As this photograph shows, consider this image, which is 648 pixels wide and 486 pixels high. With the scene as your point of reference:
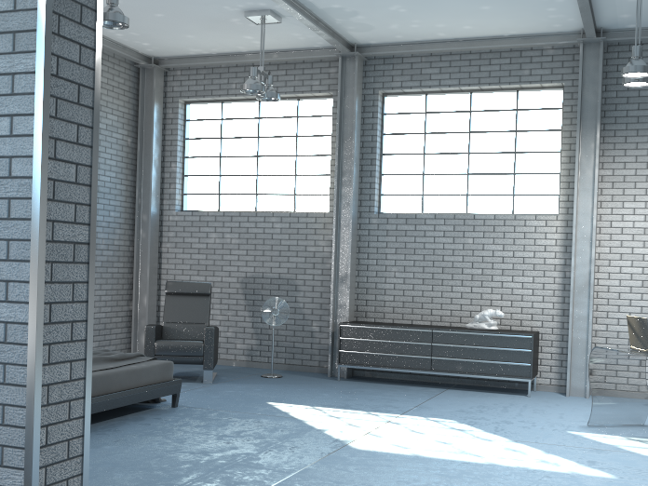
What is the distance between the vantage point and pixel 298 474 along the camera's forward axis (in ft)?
17.0

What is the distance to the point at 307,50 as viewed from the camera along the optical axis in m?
10.3

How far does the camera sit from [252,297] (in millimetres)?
10664

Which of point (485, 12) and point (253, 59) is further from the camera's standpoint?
point (253, 59)

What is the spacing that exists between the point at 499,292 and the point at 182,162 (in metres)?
4.63

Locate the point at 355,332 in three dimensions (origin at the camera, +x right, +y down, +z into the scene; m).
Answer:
(0.36, 1.05, 9.58)

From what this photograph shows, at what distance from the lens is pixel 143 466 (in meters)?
5.27

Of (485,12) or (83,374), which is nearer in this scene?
(83,374)

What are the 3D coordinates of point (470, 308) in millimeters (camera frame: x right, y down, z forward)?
(1721, 770, 9614)

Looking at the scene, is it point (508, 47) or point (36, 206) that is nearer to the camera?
point (36, 206)

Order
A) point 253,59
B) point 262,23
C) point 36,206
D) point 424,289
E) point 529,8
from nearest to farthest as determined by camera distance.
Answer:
point 36,206 < point 529,8 < point 262,23 < point 424,289 < point 253,59

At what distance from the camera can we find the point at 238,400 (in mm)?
7969

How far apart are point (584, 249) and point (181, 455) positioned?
5.27 m

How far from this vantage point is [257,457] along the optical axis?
561 cm

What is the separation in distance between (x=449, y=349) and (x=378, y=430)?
8.78ft

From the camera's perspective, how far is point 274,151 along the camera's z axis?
427 inches

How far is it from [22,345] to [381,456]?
341cm

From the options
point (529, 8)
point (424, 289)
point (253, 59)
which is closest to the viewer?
point (529, 8)

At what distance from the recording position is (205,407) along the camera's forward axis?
7544mm

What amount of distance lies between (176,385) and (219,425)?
34.3 inches

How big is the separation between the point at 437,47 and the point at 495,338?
11.3ft

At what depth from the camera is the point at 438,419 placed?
7.28m

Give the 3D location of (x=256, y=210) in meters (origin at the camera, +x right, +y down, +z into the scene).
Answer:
(-0.88, -0.42, 10.90)
